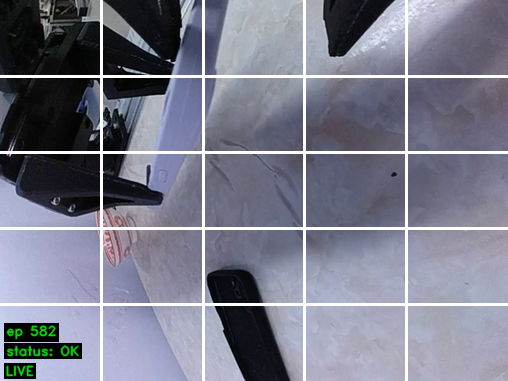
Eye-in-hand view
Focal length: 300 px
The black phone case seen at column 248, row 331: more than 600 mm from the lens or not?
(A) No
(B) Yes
A

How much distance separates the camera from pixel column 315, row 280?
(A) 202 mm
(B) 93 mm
A

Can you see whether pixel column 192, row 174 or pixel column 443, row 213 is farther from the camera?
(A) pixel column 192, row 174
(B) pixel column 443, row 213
A

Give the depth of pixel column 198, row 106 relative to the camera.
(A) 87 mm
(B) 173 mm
A

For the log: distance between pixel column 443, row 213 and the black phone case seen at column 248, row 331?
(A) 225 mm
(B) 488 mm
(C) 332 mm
A

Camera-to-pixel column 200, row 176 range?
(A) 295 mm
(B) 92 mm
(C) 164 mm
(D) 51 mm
A

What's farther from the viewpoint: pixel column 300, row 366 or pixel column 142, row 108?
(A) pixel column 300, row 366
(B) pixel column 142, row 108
B

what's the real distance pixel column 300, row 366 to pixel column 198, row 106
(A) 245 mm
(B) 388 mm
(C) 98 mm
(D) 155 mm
A

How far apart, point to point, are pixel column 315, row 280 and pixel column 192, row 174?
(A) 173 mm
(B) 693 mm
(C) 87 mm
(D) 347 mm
A

